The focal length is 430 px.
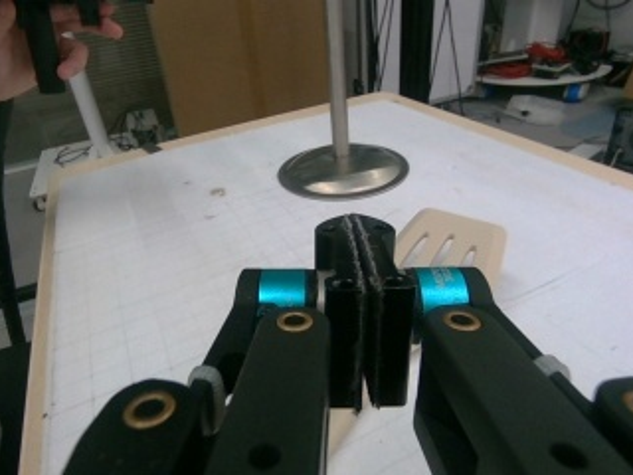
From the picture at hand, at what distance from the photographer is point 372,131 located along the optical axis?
594mm

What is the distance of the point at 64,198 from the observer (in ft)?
1.634

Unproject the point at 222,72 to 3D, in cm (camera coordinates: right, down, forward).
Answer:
(-39.9, -70.1, 181.1)

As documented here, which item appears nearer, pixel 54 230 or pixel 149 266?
pixel 149 266

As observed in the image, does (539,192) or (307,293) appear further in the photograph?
(539,192)

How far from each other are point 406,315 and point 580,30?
359.2cm

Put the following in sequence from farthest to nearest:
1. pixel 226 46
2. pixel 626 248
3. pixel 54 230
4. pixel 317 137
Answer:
1. pixel 226 46
2. pixel 317 137
3. pixel 54 230
4. pixel 626 248

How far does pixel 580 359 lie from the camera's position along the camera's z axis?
0.250m

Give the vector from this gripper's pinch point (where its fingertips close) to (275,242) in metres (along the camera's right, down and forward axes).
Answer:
(-0.042, -0.002, 0.266)

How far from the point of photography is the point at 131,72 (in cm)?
232.8

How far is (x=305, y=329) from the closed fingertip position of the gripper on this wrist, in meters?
0.048

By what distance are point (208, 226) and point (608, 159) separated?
5.231 ft

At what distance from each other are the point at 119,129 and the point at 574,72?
8.770 feet

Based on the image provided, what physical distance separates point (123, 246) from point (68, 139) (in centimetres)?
247.1

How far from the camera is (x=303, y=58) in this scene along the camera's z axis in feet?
6.322

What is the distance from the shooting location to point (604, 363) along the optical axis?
0.246 m

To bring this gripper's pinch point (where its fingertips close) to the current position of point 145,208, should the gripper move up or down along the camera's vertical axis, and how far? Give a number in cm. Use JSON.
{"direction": "up", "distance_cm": 3.7}

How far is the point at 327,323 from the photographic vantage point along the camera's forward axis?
67 millimetres

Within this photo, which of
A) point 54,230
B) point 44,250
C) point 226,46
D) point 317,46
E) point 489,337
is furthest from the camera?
point 317,46

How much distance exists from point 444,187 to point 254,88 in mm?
1633

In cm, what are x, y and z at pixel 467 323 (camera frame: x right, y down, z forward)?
(2.4, 1.3, 6.8)

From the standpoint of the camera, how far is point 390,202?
42.2cm

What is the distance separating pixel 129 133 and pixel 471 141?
2026 millimetres

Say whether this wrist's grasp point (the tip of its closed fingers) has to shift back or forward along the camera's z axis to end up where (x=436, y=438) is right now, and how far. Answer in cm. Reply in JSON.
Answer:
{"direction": "back", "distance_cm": 4.5}

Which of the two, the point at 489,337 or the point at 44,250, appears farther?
the point at 44,250

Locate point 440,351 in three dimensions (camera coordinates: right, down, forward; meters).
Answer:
(0.018, 0.016, 0.062)

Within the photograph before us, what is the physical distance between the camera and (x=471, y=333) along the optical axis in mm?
64
